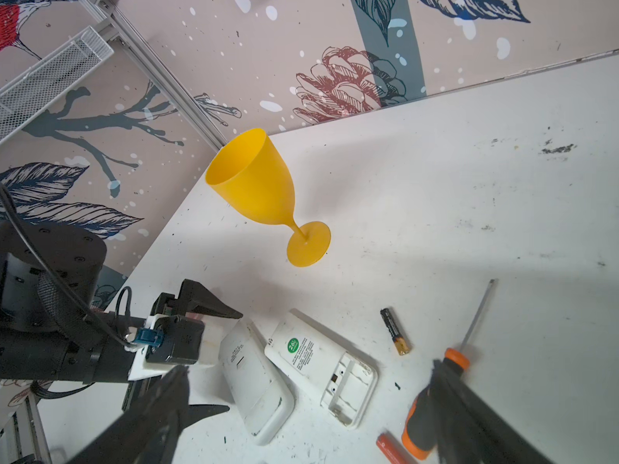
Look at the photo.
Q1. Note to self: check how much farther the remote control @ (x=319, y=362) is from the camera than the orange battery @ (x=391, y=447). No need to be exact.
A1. Roughly 2 inches

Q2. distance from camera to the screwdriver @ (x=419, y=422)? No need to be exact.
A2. Roughly 8 inches

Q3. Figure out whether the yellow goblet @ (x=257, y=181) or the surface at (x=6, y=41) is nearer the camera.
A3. The yellow goblet @ (x=257, y=181)

